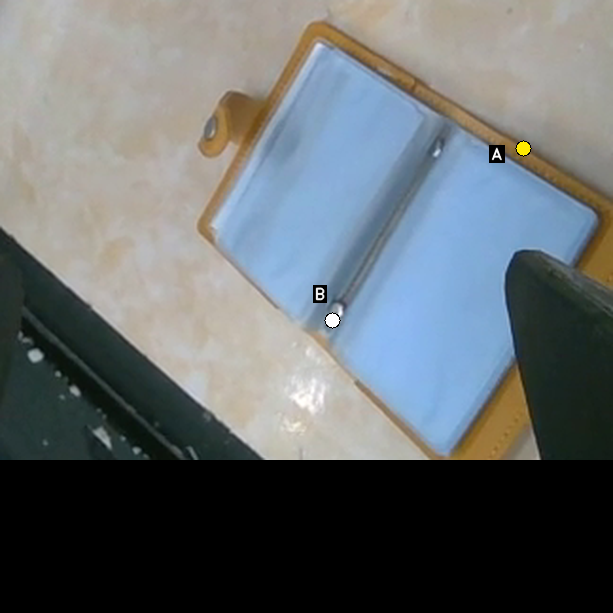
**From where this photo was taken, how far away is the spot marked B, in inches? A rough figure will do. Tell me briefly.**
Around 12 inches.

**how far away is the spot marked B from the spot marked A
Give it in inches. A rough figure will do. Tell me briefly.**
About 4 inches.

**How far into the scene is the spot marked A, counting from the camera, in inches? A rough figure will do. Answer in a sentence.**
I'd say 11 inches.

